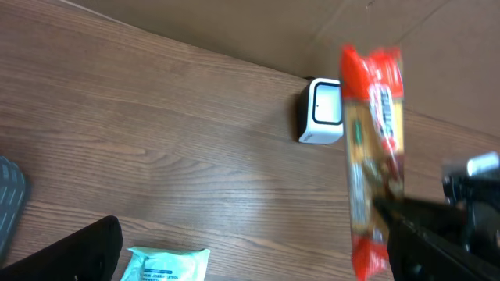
Q: Horizontal alignment with the snack packet near column 373, row 156 requires moving which way, left or right?
A: Right
Q: How deep is the snack packet near column 373, row 156 relative to the fingertips, in the gripper's pointing direction? [centimeters]
A: 17.9 cm
